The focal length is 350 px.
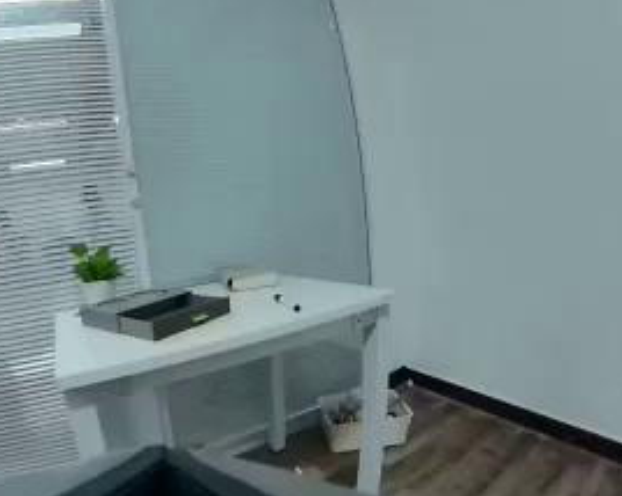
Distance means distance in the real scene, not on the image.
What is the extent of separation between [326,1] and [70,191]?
1.618 metres

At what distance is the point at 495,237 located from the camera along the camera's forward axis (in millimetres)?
1493

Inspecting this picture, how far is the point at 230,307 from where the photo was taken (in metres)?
0.874

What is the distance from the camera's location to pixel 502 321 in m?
1.492

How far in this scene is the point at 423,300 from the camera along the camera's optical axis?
1.704 m

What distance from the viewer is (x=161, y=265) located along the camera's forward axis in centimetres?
113.7

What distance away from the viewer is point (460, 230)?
1.580m

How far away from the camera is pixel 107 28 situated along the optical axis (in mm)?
995

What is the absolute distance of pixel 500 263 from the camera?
1.487m

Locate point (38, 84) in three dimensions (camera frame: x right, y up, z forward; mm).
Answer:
(-829, 573, 855)

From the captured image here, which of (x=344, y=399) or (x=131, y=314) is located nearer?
(x=131, y=314)

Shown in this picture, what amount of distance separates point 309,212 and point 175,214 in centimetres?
62.2

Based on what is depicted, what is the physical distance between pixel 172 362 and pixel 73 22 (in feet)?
3.966

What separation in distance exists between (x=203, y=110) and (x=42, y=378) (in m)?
1.138

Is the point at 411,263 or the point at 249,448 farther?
the point at 411,263

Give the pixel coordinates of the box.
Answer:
[156,314]

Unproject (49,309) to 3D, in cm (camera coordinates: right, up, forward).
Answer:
(-80.1, -18.7, 87.2)

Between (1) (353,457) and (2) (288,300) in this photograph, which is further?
(1) (353,457)
